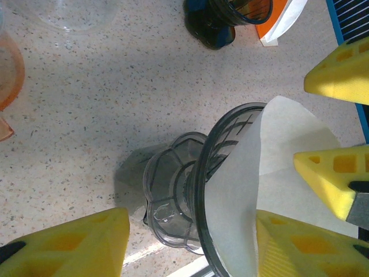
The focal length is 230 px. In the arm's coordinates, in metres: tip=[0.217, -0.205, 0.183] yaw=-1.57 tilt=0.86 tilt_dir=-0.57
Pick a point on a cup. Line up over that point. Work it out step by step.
Cup: pixel (7, 75)
Going straight down, the gripper lands at: (102, 200)
Error right in the picture ~ -0.097 m
Error up in the picture ~ 0.115 m
Picture right, in the arm's axes = (cos(yaw), sin(yaw)) = (cos(-1.57), sin(-1.57)) = (0.001, -1.000)
Picture up, in the arm's axes = (-sin(yaw), cos(yaw)) = (1.000, 0.001)
Move = error right * picture right + error up * picture up = -0.097 * (0.001, -1.000) + 0.115 * (1.000, 0.001) = (0.115, 0.097) m
New position = tip + move = (0.217, -0.205) + (0.115, 0.097) = (0.332, -0.108) m
Distance to move = sqrt(0.115**2 + 0.097**2) = 0.150 m
Already lined up (within 0.02 m)? 0.150 >= 0.02, so no
